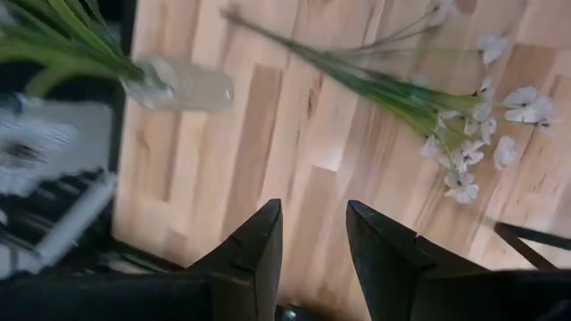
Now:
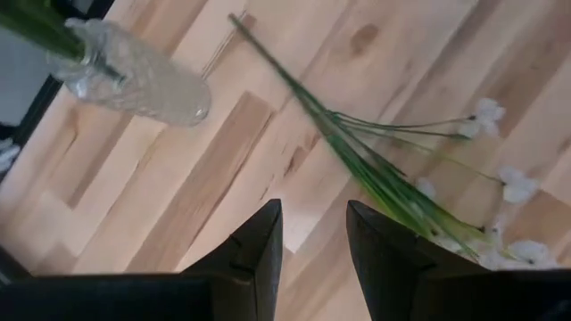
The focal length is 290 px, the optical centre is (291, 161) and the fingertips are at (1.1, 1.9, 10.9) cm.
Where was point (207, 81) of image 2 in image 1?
[224, 69]
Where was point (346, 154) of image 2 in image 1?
[348, 80]
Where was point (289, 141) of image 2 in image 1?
[302, 88]
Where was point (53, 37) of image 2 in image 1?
[129, 72]
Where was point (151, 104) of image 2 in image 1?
[195, 99]
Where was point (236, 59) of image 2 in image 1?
[238, 43]
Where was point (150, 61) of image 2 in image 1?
[183, 69]
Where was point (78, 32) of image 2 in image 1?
[138, 65]
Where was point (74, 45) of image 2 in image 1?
[139, 73]
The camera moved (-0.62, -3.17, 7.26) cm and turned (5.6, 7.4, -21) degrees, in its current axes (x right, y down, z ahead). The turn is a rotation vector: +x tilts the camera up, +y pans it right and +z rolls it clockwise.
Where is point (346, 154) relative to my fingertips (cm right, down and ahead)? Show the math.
Match in image 1: (348, 80)
Lens distortion: small
Without the rotation = (348, 80) rotated by (-5.6, -7.4, 21) degrees = (329, 129)
Disparity in y = 129 - 154 = -25 px
Pixels from centre = 129 - 161 = -32 px
Depth = (focal length * move down - pixels from centre * move ahead) / disparity = (290 * (-3.17) - (-32) * 7.26) / (-25) = (-919.3 - (-232.32)) / (-25) = -686.98 / (-25) = 27.5 cm
Right of the camera = (x - centre x) * depth / focal length = (346 - 291) * 27.5 / 290 = 5.2 cm
Down from the camera = (y - centre y) * depth / focal length = (154 - 161) * 27.5 / 290 = -0.7 cm
Offset = (right, down, depth) - fingertips = (5.2, -0.7, 27.5) - (1.1, 1.9, 10.9) = (4.1, -2.6, 16.6) cm
If I closed now, would that point be between the fingertips? no
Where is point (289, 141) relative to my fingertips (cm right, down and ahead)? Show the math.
Match in image 1: (302, 88)
Lens distortion: small
Without the rotation = (302, 88) rotated by (-5.6, -7.4, 21) degrees = (285, 119)
Disparity in y = 119 - 141 = -22 px
Pixels from centre = 119 - 161 = -42 px
Depth = (focal length * move down - pixels from centre * move ahead) / disparity = (290 * (-3.17) - (-42) * 7.26) / (-22) = (-919.3 - (-304.92)) / (-22) = -614.38 / (-22) = 27.9 cm
Right of the camera = (x - centre x) * depth / focal length = (289 - 291) * 27.9 / 290 = -0.2 cm
Down from the camera = (y - centre y) * depth / focal length = (141 - 161) * 27.9 / 290 = -1.9 cm
Offset = (right, down, depth) - fingertips = (-0.2, -1.9, 27.9) - (1.1, 1.9, 10.9) = (-1.3, -3.8, 17.0) cm
If I closed now, would that point be between the fingertips? no
